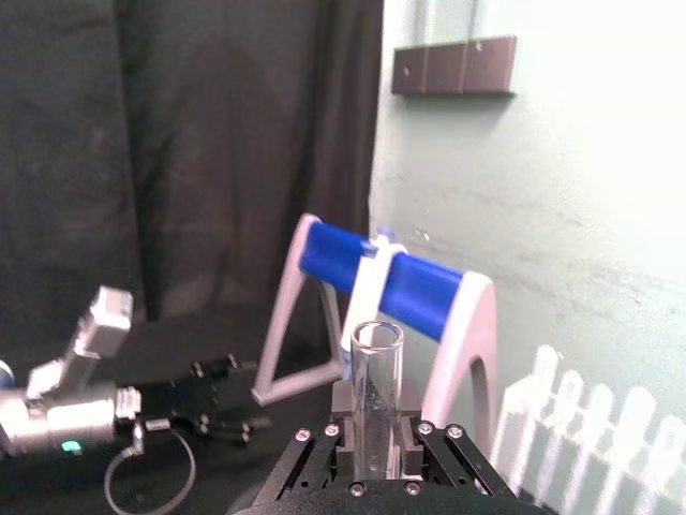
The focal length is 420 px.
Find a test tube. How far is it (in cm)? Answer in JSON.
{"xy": [375, 362], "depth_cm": 13.4}
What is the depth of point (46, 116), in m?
0.629
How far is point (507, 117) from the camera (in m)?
0.747
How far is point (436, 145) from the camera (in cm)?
86.4
